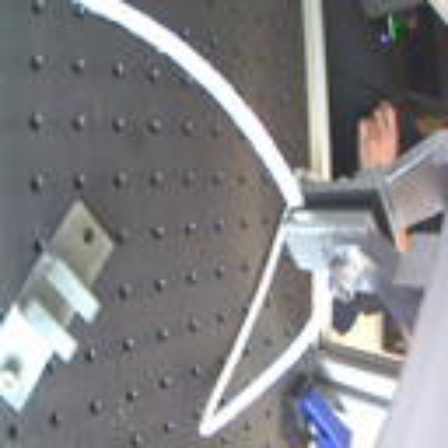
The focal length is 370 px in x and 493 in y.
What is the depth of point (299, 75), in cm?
32.0
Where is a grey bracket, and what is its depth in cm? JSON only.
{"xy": [57, 288], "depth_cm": 16.7}
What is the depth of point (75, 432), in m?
0.192
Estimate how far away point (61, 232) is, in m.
0.187
